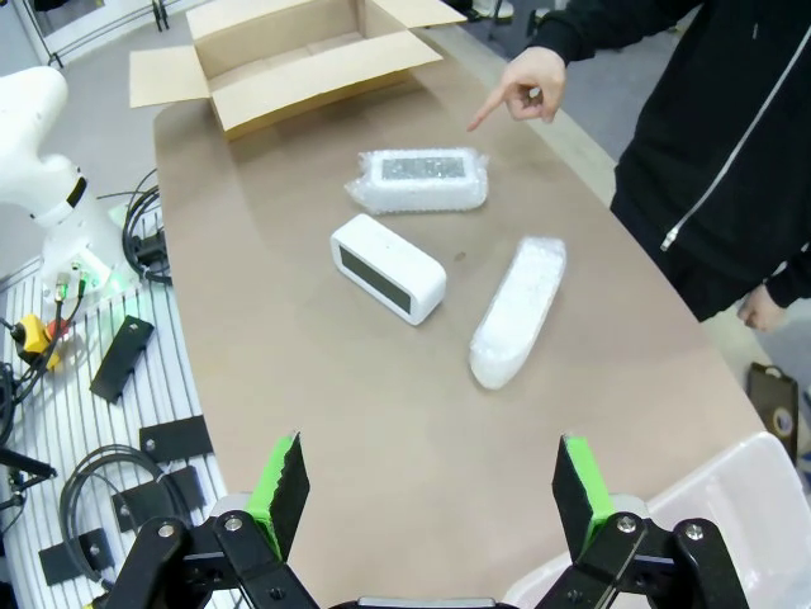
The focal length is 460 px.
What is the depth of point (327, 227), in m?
0.598
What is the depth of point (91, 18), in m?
2.770
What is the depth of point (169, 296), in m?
0.726
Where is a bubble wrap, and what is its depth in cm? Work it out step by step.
Pixel: (504, 336)
Edges: (493, 299), (543, 324)
Span in pixels = sqrt((543 - 493)**2 + (324 - 299)**2) = 56 px
Actual span ~ 5.6 cm
Distance from the camera = focal length * actual span / span in pixels = 460 * 5.6 / 56 = 46.0 cm
